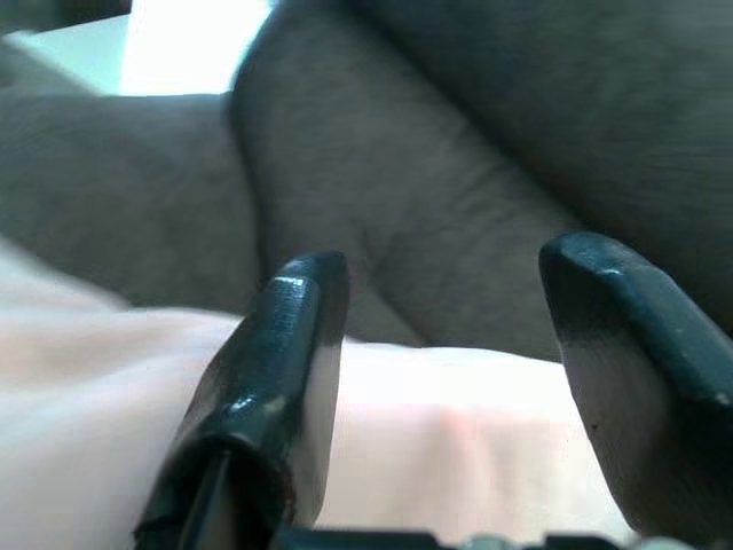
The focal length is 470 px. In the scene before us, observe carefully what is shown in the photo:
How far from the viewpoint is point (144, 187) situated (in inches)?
16.76

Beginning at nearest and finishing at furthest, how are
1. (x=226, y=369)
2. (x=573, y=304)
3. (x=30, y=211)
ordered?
(x=226, y=369) → (x=573, y=304) → (x=30, y=211)

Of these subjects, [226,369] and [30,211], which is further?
[30,211]

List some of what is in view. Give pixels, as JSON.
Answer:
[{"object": "pillow", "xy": [103, 400]}]

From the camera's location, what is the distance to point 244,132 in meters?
0.513

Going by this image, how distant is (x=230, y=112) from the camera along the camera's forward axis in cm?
53.3

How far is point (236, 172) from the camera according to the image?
513mm

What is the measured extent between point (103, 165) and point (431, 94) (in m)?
0.309

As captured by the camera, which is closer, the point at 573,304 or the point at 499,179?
the point at 573,304

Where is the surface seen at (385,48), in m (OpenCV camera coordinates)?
(0.019, -0.216, 0.467)

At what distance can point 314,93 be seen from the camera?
0.472 metres

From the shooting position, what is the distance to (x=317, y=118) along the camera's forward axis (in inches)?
18.54

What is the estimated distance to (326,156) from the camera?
1.546 feet

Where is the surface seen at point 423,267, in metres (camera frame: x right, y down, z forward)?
(0.057, 0.003, 0.466)

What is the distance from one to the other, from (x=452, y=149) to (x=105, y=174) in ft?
1.037

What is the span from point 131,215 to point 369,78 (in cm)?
26.0

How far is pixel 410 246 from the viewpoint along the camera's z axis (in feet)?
1.529

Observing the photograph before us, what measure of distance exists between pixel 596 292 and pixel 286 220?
43.9 cm
